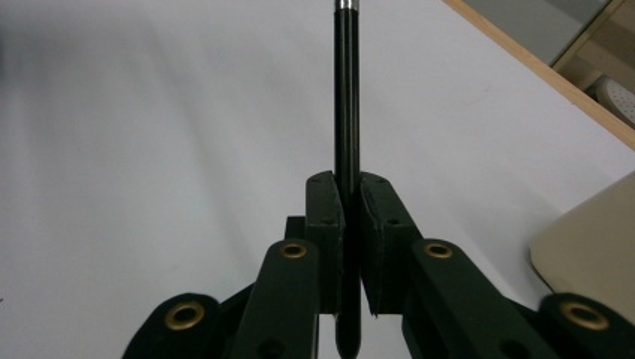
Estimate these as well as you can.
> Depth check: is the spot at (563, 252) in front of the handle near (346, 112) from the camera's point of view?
Nope.
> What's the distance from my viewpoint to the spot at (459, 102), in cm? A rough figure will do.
32 cm.
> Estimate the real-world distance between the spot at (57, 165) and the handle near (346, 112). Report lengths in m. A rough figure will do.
0.19 m.
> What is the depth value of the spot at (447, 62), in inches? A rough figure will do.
14 in.
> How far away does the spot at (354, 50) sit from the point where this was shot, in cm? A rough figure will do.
8 cm.
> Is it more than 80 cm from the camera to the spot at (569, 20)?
Yep.
